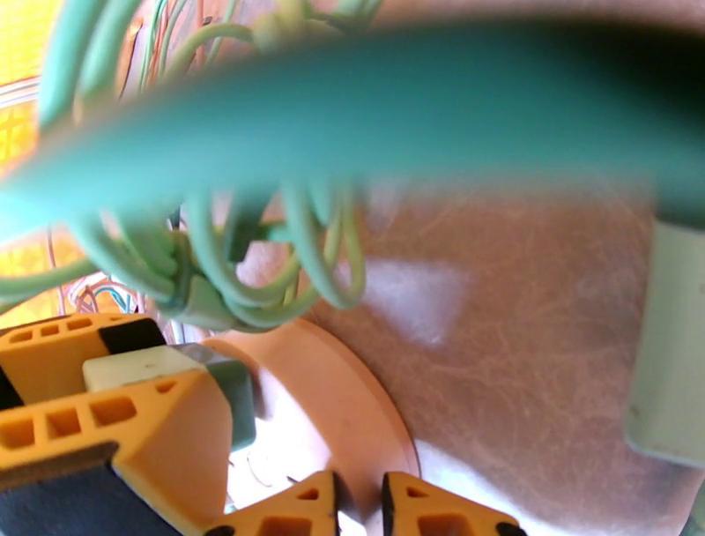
distance from camera to the spot at pixel column 370, row 335, in inches? Tell me briefly.
Answer:
3.8 inches, roughly.
camera distance: the spot at pixel column 579, row 465 less than the spot at pixel column 362, row 314?
Answer:
yes
Please verify whether the lens is less than 7 inches from the spot at pixel column 497, row 399.
Answer:
yes
So how far is the spot at pixel column 381, row 450 from the spot at pixel column 579, row 465, in inches? Tell me briefly.
Answer:
Best guess: 2.0 inches.
How far does the spot at pixel column 381, row 450 lie from the point of view of this shot, in inches? Tell me briefly.
Answer:
Around 3.6 inches.
